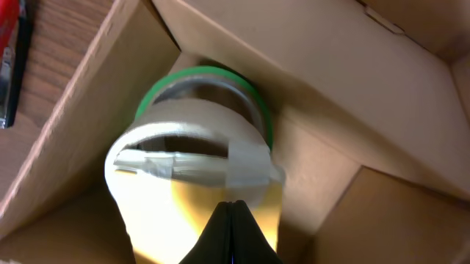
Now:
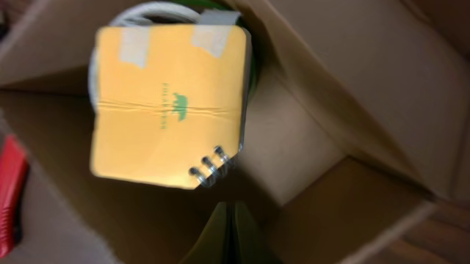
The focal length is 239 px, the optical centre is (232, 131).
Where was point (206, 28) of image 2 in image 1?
moved
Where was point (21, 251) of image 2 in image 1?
out of view
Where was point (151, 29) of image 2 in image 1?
moved
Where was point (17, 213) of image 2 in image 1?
out of view
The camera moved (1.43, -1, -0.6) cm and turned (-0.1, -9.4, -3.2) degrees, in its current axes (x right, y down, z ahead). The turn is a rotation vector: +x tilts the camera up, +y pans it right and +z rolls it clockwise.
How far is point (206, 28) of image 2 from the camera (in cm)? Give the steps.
Match in image 1: it moved, so can't triangulate
Depth by eye: about 10.4 cm
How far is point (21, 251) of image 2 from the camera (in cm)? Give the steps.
Match in image 1: out of view, so can't triangulate
Depth by eye: about 25.0 cm
